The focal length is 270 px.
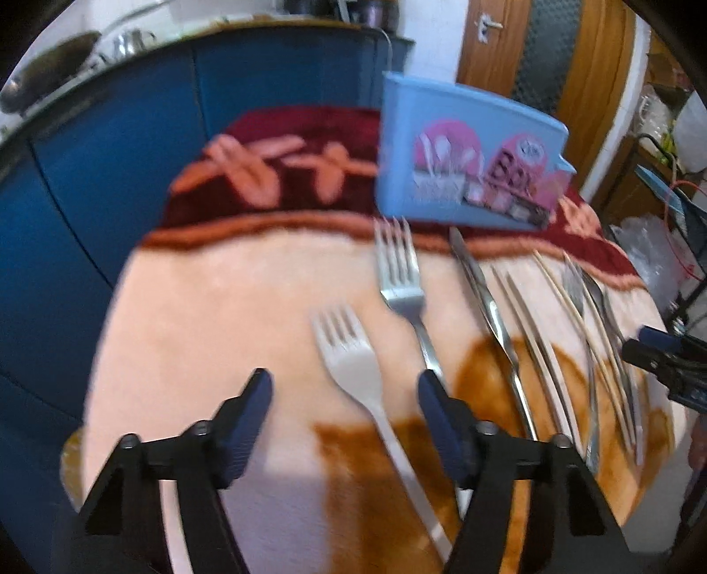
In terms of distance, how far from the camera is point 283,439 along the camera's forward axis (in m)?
0.115

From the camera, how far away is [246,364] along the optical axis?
5.24 inches

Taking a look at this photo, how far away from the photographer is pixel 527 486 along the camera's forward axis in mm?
99

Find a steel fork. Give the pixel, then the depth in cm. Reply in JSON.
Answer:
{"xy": [402, 282], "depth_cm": 16.7}

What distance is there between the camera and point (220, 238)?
7.13 inches

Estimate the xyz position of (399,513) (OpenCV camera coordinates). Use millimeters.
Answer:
(24, 98, 97)

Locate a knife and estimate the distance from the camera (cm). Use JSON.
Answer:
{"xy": [481, 291], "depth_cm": 16.4}

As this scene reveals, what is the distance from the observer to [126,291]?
0.494ft

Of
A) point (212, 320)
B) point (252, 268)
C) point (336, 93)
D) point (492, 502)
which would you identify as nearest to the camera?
point (492, 502)

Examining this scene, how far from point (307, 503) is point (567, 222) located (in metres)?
0.406

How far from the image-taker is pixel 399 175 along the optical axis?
0.180 metres

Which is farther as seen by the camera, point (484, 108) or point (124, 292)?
point (124, 292)

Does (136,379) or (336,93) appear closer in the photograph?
(136,379)

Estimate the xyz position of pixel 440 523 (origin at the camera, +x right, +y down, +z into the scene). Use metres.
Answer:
(0.044, 0.106, 0.093)

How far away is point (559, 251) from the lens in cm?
20.9

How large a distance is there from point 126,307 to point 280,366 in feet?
0.404

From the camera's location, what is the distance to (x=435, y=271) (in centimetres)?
17.6

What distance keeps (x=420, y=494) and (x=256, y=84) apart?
82.8 centimetres

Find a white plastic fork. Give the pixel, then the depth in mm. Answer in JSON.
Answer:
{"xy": [353, 358], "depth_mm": 140}

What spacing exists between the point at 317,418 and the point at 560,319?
0.187 meters
